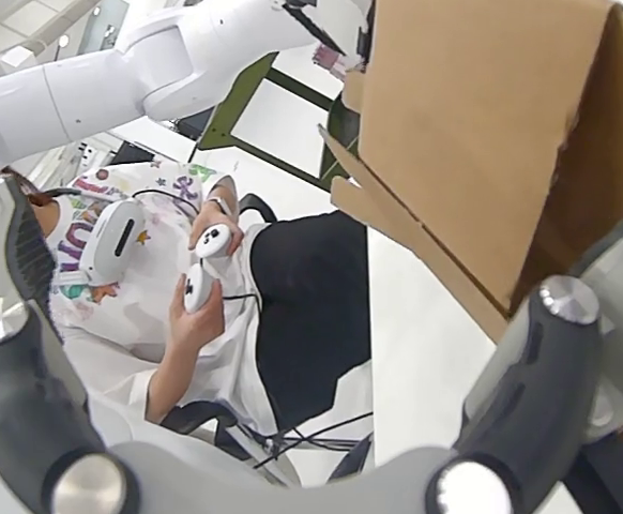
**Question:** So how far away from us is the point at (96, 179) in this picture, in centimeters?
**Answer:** 96.7 centimeters

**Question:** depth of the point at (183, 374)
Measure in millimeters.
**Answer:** 879 millimeters

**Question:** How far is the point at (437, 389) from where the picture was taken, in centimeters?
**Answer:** 41.2 centimeters

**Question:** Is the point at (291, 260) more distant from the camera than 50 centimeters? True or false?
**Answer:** true

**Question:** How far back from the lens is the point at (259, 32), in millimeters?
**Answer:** 426 millimeters

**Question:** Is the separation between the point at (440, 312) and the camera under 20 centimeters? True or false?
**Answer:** false

